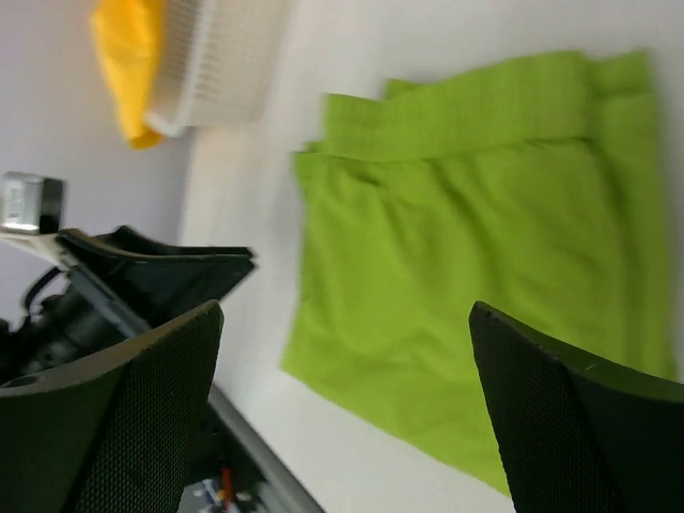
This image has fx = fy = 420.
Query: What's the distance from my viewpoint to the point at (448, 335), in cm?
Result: The point at (448, 335) sits about 30.0cm away.
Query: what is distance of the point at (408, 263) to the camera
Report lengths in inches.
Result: It's 12.5in away.
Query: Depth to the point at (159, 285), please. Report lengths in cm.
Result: 28.0cm or so.
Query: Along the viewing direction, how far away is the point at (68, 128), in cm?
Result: That's 58.0cm.
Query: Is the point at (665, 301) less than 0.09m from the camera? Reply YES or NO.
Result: NO
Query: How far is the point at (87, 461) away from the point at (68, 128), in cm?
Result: Close to 65.5cm.
